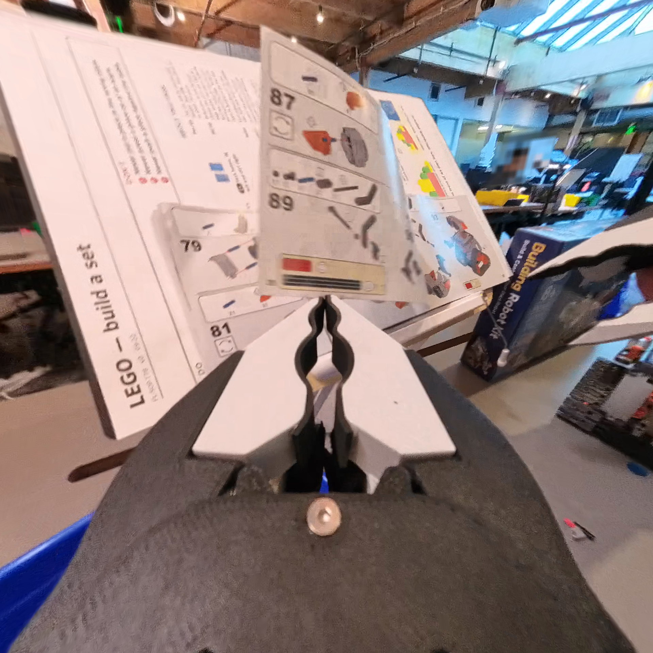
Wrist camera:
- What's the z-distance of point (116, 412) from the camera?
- 12.8 cm.
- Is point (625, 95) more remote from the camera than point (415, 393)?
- Yes.
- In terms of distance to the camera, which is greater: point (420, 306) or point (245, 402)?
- Point (420, 306).
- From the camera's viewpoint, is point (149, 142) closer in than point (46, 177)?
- No.
